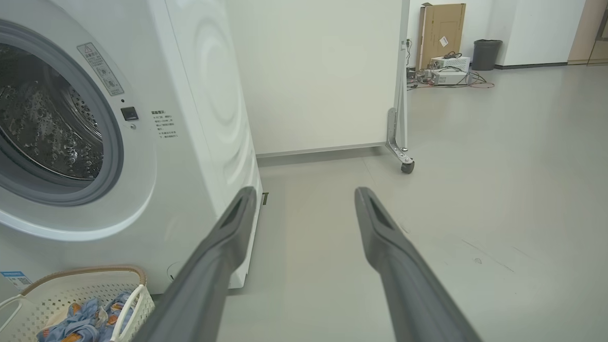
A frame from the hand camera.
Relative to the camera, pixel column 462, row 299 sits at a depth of 55 centimetres.
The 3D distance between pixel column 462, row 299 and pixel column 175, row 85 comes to 69 centimetres.
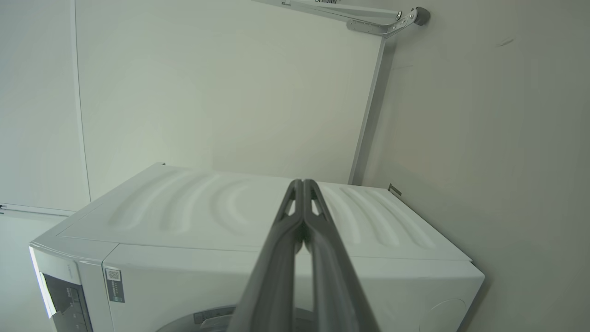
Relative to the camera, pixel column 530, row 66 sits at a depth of 41 centimetres.
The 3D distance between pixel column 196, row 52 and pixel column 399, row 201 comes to 85 centimetres.
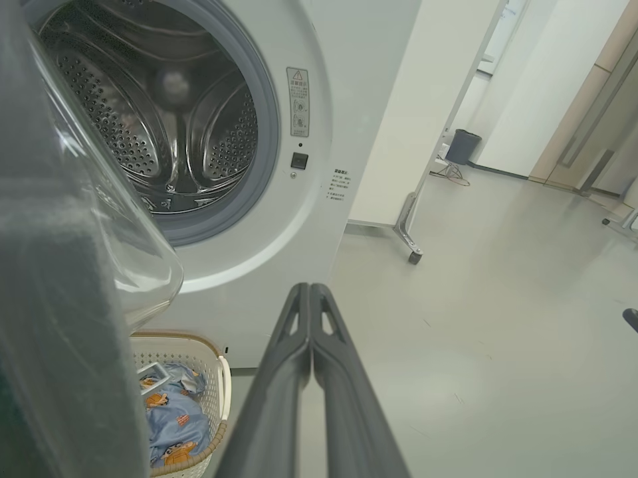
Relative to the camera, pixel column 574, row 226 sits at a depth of 236 centimetres.
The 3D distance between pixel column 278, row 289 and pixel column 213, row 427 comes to 23 centimetres.
